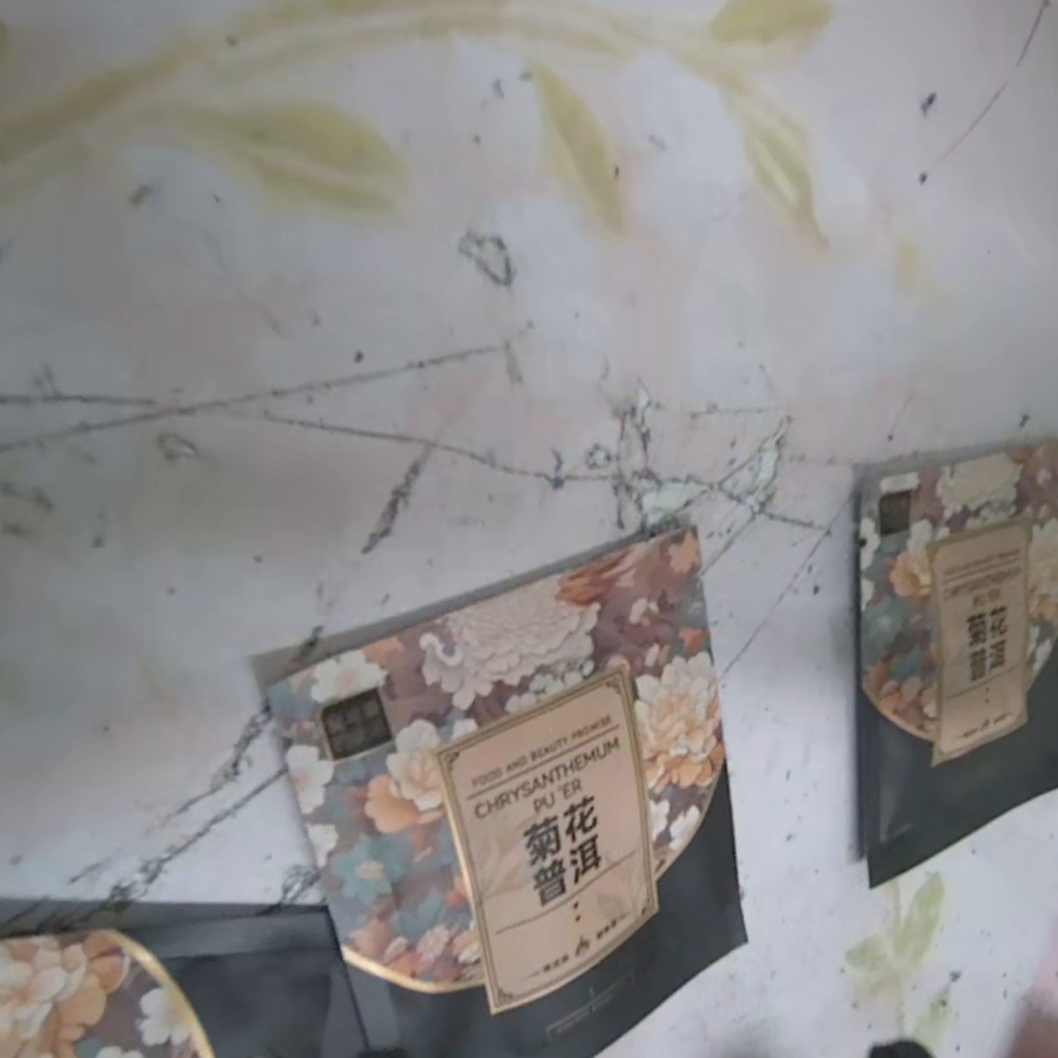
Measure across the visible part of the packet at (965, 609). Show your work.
Real size ≈ 8.9 cm
Endpoints: (963, 836), (967, 454)
Apparent size = √((967 - 963)² + (836 - 454)²) = 382 px
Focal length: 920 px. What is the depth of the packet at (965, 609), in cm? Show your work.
Distance = focal length × real size / apparent size = 920 × 8.9 / 382 = 21.4 cm
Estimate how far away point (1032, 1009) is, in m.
0.27
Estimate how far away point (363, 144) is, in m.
0.13
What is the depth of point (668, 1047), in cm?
19.2
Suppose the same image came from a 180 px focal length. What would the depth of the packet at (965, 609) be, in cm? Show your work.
Distance = focal length × real size / apparent size = 180 × 8.9 / 382 = 4.2 cm
